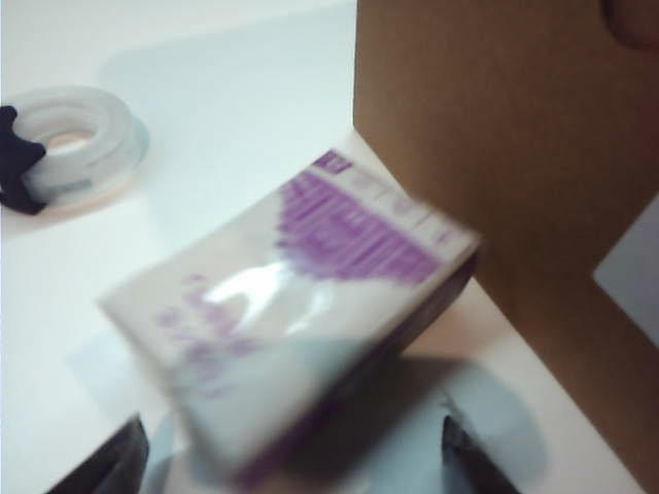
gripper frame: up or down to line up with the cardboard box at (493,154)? up
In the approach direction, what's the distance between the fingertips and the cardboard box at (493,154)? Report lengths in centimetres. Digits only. 4.9
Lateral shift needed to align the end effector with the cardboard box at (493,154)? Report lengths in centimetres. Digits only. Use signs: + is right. 4.7
